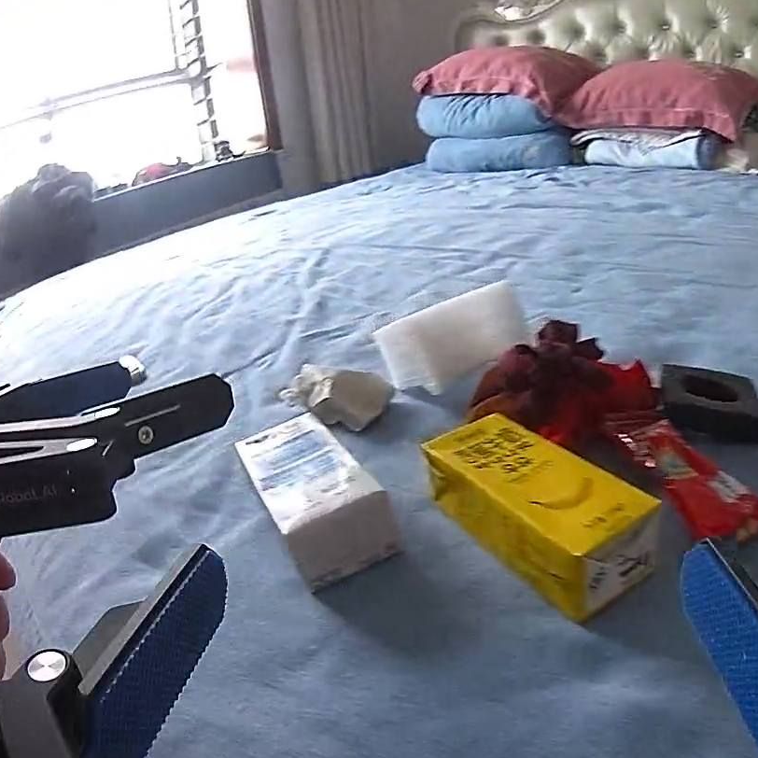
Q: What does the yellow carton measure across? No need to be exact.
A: around 61 mm
